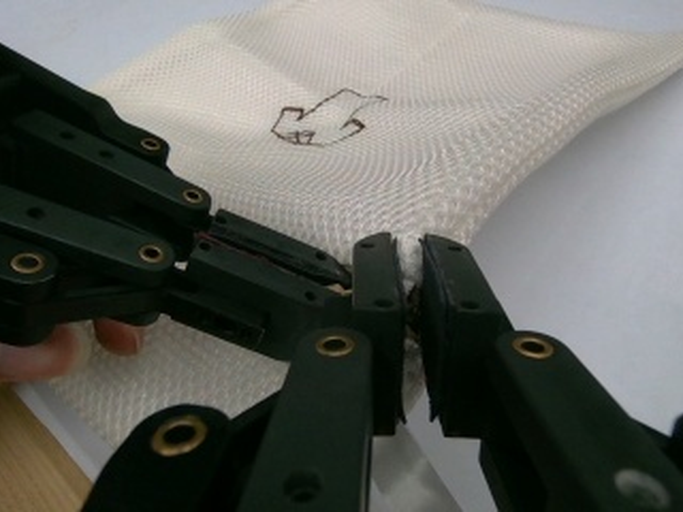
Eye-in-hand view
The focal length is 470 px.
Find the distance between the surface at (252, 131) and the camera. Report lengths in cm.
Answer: 26.5cm
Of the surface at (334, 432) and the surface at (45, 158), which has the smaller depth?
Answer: the surface at (334, 432)
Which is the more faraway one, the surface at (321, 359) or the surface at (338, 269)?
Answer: the surface at (338, 269)
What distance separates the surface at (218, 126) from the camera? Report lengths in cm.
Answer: 27.1cm
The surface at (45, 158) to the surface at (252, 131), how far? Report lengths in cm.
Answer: 15.0cm
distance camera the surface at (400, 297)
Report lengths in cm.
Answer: 8.2cm
